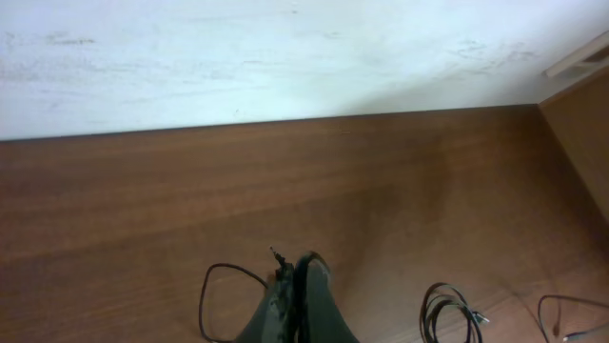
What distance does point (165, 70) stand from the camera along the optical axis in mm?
351

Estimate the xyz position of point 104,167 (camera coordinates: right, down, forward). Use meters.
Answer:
(-0.270, -0.007, 0.413)

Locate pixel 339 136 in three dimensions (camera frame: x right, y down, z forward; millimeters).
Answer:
(64, -67, 582)

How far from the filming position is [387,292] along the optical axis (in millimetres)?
493

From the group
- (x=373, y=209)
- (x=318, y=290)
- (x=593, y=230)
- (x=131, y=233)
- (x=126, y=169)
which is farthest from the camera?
(x=593, y=230)

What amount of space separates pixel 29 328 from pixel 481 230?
720 mm

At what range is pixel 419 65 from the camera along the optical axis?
1.652 ft

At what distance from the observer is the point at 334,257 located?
1.584 feet

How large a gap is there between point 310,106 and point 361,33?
16.5cm

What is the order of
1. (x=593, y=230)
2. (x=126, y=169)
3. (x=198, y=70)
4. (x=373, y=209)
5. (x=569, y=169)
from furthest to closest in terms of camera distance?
(x=569, y=169)
(x=593, y=230)
(x=373, y=209)
(x=126, y=169)
(x=198, y=70)

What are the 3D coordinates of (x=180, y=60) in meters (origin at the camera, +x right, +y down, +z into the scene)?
(-0.139, -0.125, 0.343)

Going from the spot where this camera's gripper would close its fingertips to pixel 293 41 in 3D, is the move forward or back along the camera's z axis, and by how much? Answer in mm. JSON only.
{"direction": "forward", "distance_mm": 273}

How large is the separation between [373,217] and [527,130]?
1.980 feet

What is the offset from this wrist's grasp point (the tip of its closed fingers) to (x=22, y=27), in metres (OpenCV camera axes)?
(-0.236, -0.155, 0.161)

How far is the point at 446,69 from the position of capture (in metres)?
0.546

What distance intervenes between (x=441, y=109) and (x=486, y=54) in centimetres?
19.5

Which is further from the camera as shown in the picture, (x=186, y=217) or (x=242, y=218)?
(x=242, y=218)

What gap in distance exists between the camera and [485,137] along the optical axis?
752mm

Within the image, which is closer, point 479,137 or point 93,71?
point 93,71

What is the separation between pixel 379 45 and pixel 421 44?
74mm

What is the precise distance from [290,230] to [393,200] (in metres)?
0.212

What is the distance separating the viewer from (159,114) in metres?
0.425

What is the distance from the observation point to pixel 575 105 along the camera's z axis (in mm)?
844

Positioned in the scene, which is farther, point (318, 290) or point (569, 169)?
point (569, 169)

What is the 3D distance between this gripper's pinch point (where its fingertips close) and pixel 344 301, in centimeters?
40.5

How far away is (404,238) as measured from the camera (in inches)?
21.49

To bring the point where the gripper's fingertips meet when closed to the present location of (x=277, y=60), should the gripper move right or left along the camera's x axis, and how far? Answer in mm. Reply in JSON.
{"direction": "left", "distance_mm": 34}
